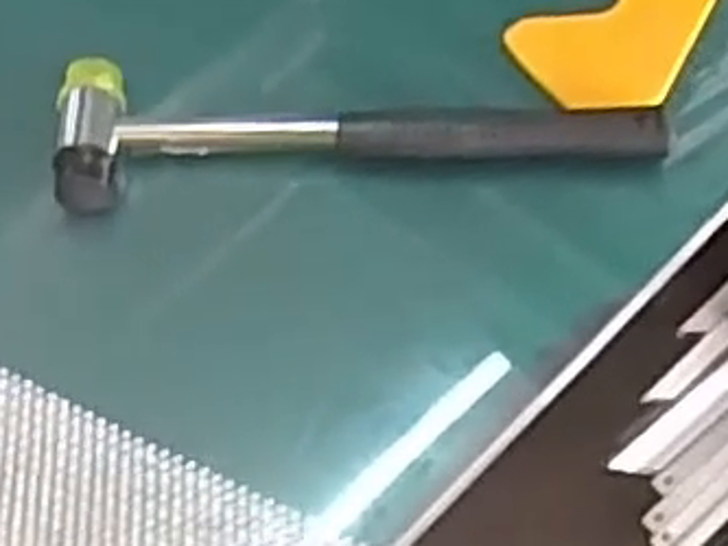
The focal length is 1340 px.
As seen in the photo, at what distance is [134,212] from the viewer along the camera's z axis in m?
1.105

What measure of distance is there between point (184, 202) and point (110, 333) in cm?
12.6

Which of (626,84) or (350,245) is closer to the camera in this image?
(626,84)

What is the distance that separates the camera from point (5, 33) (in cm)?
104.1

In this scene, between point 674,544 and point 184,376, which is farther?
point 184,376

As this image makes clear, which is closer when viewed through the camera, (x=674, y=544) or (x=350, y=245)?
(x=674, y=544)

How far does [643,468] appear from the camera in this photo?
0.679 m

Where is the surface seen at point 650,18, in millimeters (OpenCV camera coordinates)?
(122, -108, 574)

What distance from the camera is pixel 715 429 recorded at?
698 millimetres

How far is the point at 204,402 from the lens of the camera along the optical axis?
1.136m

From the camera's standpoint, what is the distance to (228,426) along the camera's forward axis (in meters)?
1.144

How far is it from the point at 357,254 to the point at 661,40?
568 mm

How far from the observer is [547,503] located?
3.579ft

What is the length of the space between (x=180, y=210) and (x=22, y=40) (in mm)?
189

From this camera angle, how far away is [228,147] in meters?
0.535

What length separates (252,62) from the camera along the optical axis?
41.25 inches

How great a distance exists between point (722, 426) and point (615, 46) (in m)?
0.231

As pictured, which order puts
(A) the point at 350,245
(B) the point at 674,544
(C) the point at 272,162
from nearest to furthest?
1. (C) the point at 272,162
2. (B) the point at 674,544
3. (A) the point at 350,245

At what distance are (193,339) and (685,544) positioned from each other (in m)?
0.537

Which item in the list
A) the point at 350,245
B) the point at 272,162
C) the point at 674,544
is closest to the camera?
the point at 272,162

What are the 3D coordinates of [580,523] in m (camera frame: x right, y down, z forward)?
(0.173, 0.200, 1.082)

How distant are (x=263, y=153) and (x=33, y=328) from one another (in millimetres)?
598

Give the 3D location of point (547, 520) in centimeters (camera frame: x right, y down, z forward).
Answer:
(14.8, 20.0, 108.9)
